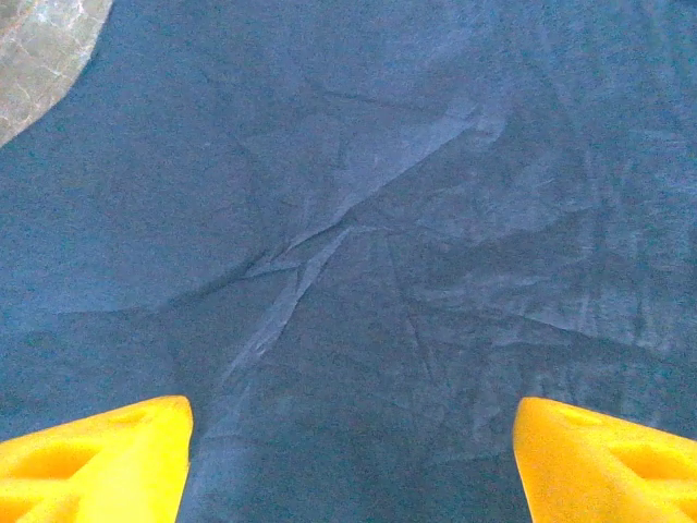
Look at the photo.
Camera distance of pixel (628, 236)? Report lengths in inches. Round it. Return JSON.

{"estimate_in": 4}

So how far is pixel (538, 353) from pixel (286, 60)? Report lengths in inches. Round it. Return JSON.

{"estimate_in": 4}

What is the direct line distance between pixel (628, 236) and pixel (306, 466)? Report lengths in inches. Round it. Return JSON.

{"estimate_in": 4}

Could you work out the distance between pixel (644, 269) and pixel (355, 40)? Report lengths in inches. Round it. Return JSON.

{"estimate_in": 4}

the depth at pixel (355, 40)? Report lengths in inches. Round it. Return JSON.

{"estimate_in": 5}

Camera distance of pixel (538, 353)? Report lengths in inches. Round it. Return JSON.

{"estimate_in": 4}

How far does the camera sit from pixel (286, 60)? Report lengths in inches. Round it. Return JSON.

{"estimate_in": 5}

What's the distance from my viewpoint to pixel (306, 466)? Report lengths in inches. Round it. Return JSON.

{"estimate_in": 4}

